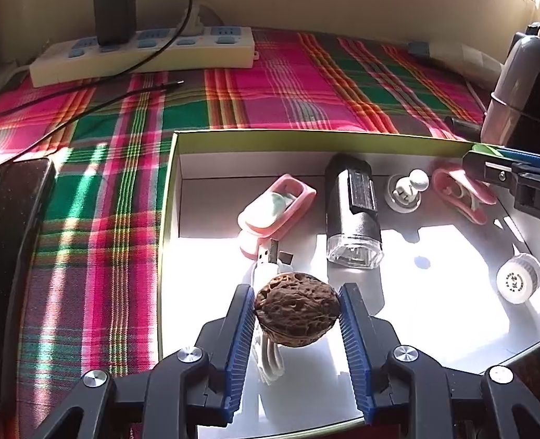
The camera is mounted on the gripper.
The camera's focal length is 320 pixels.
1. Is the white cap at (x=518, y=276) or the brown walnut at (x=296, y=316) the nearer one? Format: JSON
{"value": "brown walnut"}
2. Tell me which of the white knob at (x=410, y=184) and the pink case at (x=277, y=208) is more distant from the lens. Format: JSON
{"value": "white knob"}
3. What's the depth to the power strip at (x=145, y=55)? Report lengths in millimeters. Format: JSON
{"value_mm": 272}
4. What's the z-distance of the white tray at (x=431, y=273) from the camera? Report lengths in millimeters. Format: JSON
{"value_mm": 162}
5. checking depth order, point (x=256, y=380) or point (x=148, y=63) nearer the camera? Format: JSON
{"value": "point (x=256, y=380)"}
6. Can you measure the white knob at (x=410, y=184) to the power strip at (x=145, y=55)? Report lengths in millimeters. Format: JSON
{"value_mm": 270}
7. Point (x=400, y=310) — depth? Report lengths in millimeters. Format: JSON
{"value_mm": 147}
